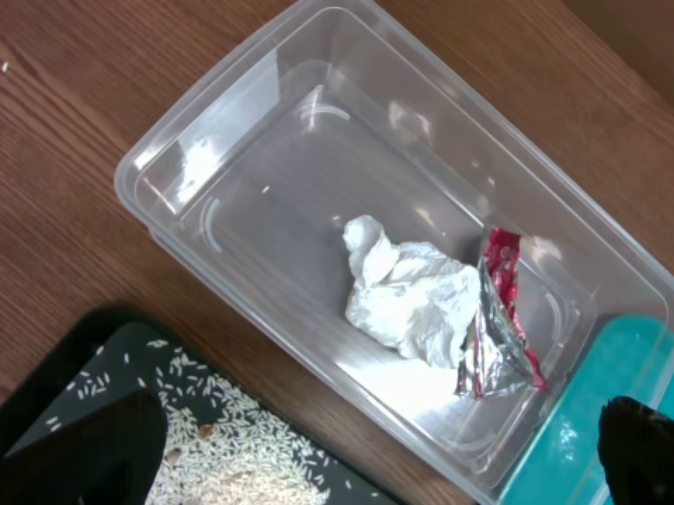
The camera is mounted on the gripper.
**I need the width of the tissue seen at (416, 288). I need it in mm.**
About 89 mm.

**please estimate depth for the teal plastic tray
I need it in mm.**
About 359 mm.

